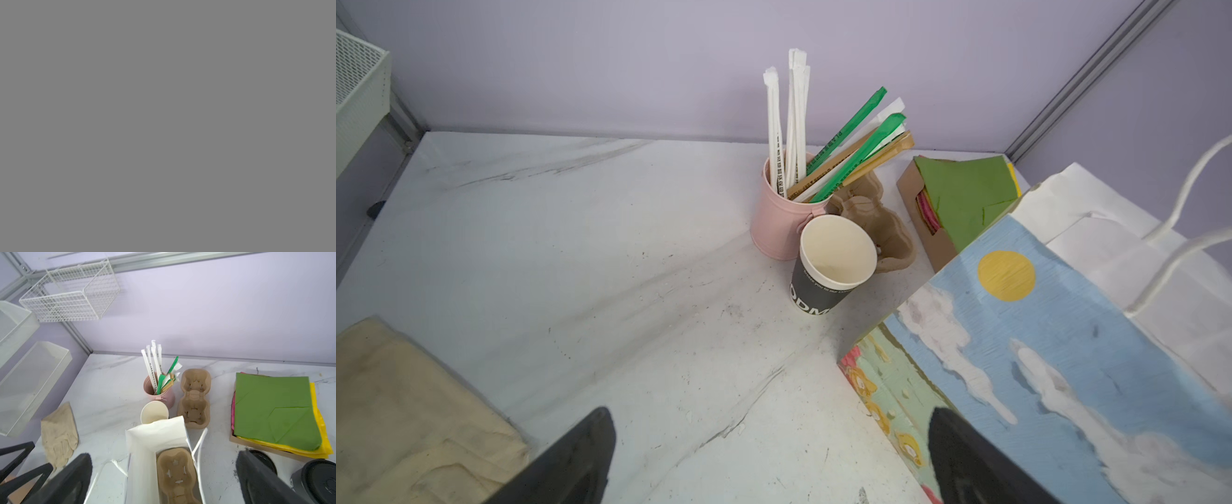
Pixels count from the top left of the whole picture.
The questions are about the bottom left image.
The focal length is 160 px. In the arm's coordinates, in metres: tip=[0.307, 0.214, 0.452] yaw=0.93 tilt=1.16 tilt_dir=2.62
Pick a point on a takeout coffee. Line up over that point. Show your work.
Takeout coffee: pixel (328, 486)
Spot straight below the gripper: (201, 493)
Error right in the image ~ 0.243 m
Error up in the image ~ 0.002 m
Image right, in the arm's axes = (cos(yaw), sin(yaw)) = (cos(0.93), sin(0.93)) = (0.598, 0.802)
Image up, in the arm's axes = (-sin(yaw), cos(yaw)) = (-0.802, 0.598)
Move = error right * image right + error up * image up = 0.243 * (0.598, 0.802) + 0.002 * (-0.802, 0.598) = (0.144, 0.196) m
Goal = tip + move = (0.307, 0.214) + (0.144, 0.196) = (0.451, 0.410) m
Length of the move = sqrt(0.144**2 + 0.196**2) = 0.243 m
Lined up already (within 0.02 m)? 0.243 >= 0.02, so no
